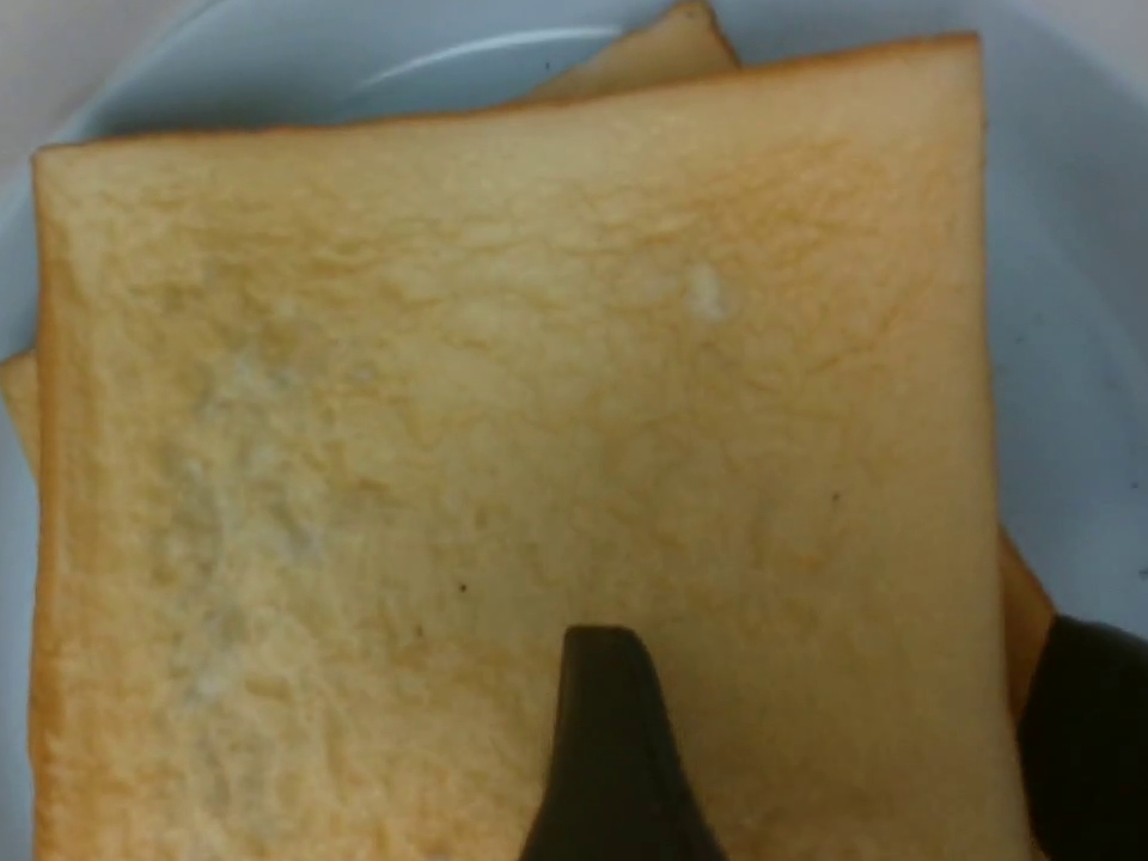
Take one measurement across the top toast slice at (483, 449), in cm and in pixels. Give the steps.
Real size ~ 11.3 cm
Opposite edges: (39, 452), (992, 447)
Size in pixels = sqrt((992 - 39)**2 + (452 - 447)**2) = 953 px
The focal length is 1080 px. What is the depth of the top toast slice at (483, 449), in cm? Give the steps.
Distance from the camera = focal length * real size / size in pixels = 1080 * 11.3 / 953 = 12.8 cm
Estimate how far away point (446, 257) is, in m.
0.134
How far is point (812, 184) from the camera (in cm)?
12.5
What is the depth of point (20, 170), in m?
0.169
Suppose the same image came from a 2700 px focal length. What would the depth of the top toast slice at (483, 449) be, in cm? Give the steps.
Distance from the camera = focal length * real size / size in pixels = 2700 * 11.3 / 953 = 32.0 cm
